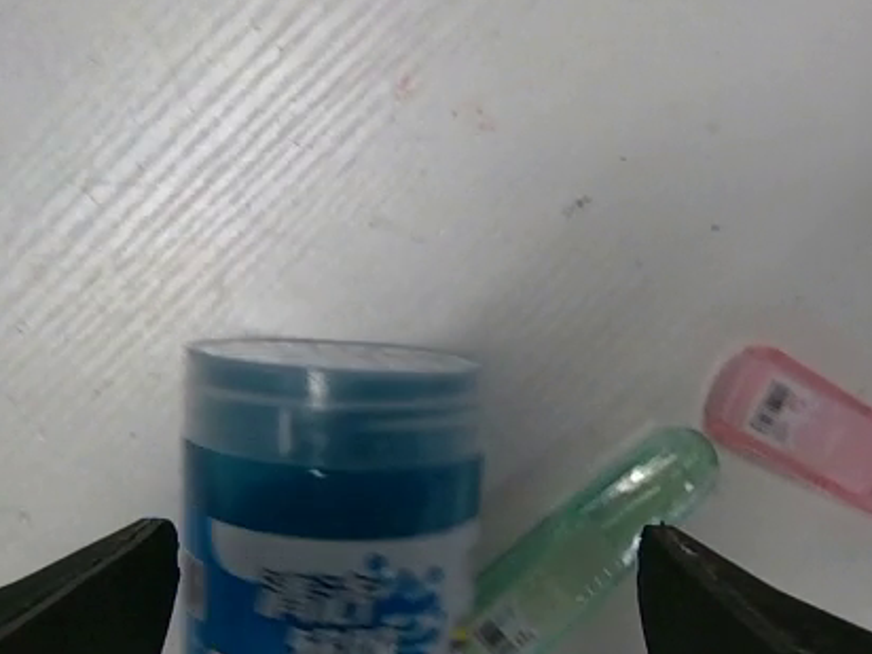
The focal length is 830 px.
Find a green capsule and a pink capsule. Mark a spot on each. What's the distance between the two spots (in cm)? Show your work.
Green capsule: at (600, 549), depth ≈ 21.5 cm
Pink capsule: at (841, 441), depth ≈ 21.4 cm
Gap across the image ≈ 6.9 cm
Depth gap = 21.5 − 21.4 = 0.1 cm
Distance = √(gap across the image² + depth gap²) = √(6.9² + 0.1²) = 6.9 cm
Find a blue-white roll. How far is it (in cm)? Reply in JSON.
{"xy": [327, 534], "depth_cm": 15.3}
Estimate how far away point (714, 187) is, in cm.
21.0
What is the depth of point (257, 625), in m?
0.157
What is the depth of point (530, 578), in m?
0.214
